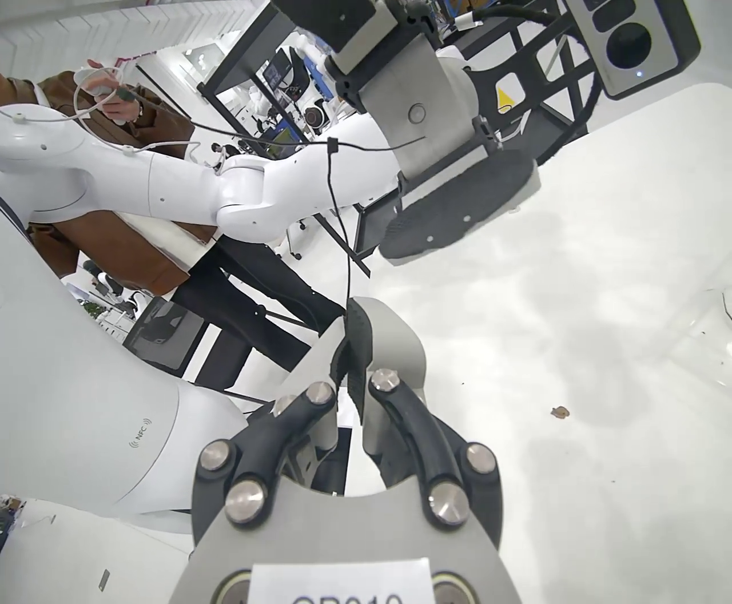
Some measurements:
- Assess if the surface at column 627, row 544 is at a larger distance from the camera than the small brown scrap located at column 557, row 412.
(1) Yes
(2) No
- 2
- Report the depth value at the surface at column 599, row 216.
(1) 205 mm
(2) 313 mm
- 2
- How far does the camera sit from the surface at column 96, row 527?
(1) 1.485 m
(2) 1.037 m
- 1
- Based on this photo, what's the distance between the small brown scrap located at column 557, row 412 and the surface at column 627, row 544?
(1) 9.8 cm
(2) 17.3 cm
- 1
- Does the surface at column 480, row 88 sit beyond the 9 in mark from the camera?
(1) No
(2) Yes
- 1
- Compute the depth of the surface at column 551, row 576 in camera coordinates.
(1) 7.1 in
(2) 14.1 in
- 1
